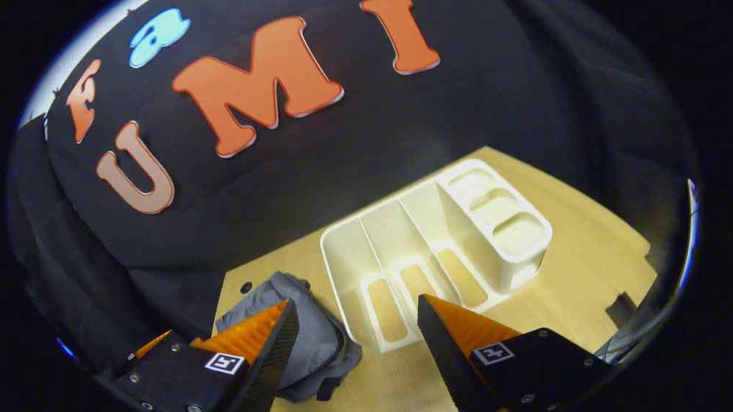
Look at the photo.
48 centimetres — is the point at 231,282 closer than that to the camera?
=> no
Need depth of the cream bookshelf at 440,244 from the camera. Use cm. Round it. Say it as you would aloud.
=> fifty centimetres
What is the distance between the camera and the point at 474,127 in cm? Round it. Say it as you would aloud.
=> sixty-nine centimetres
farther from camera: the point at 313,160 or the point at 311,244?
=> the point at 311,244
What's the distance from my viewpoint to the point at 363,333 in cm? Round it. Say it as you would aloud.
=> thirty-three centimetres
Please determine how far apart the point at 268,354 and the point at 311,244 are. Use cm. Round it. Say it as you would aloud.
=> sixty-six centimetres
